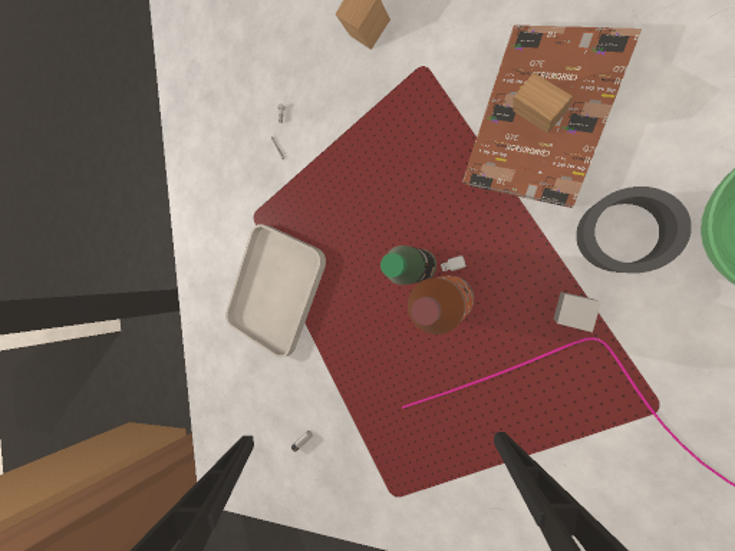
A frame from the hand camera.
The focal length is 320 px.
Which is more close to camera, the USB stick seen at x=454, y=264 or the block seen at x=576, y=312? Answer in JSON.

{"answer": "block"}

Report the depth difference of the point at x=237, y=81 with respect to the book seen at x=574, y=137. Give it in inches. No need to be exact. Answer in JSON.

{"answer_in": 10}

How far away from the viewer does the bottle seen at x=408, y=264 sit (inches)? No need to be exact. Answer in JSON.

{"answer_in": 16}

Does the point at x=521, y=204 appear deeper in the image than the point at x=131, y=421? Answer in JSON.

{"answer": false}

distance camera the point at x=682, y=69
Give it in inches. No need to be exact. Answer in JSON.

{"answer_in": 15}

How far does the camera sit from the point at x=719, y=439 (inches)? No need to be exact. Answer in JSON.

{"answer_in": 15}

